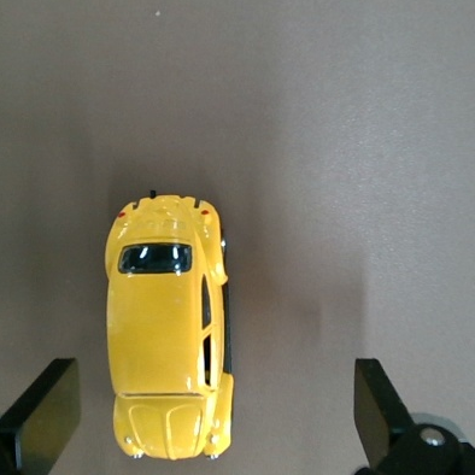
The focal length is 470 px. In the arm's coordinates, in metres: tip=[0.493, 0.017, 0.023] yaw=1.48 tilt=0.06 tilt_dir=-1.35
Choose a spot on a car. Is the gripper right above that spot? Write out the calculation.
Car: at (166, 322)
Going straight down, the gripper lands at: (221, 354)
Gap right in the picture ~ -0.017 m
Gap up in the picture ~ 0.018 m
Picture right, in the arm's axes = (cos(yaw), sin(yaw)) = (cos(1.48), sin(1.48)) = (0.091, 0.996)
Picture up, in the arm's axes = (-sin(yaw), cos(yaw)) = (-0.996, 0.091)
Move = gap right * picture right + gap up * picture up = -0.017 * (0.091, 0.996) + 0.018 * (-0.996, 0.091) = (-0.019, -0.015) m
Goal = tip + move = (0.493, 0.017) + (-0.019, -0.015) = (0.474, 0.002) m
Length of the move = sqrt((-0.019)**2 + (-0.015)**2) = 0.024 m
Lined up (within 0.02 m)? 0.024 >= 0.02, so no
